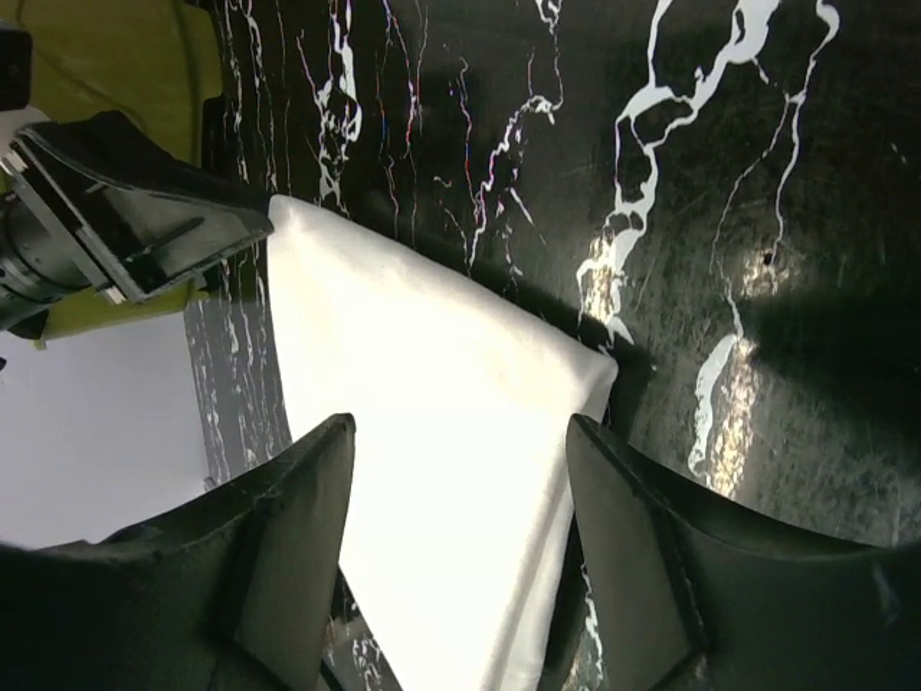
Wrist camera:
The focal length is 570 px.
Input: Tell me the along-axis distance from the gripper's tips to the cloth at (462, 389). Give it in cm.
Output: 5.6 centimeters.
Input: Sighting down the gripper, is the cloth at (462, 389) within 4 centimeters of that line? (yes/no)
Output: No.
